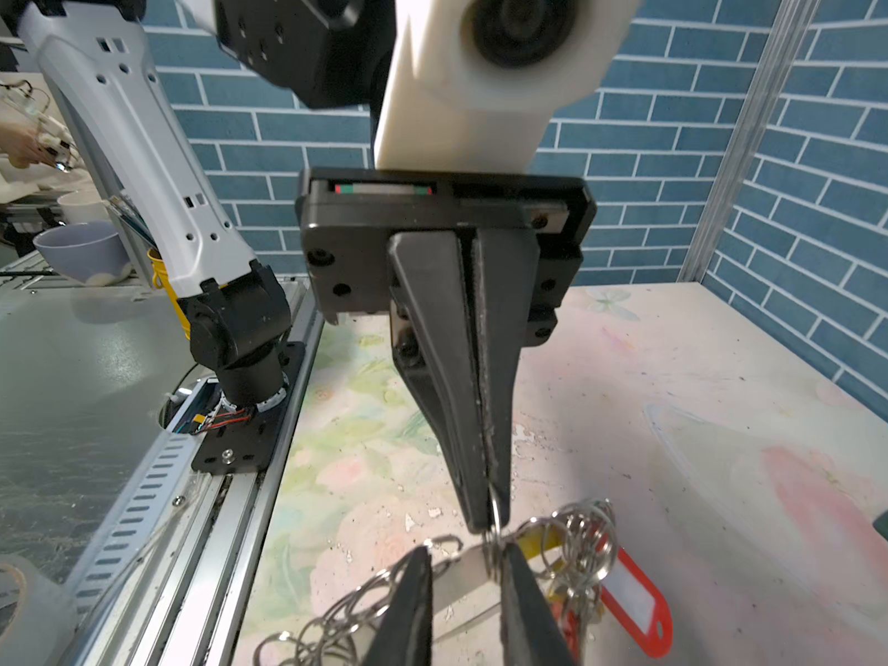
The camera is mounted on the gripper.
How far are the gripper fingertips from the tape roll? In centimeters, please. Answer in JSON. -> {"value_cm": 33.2}
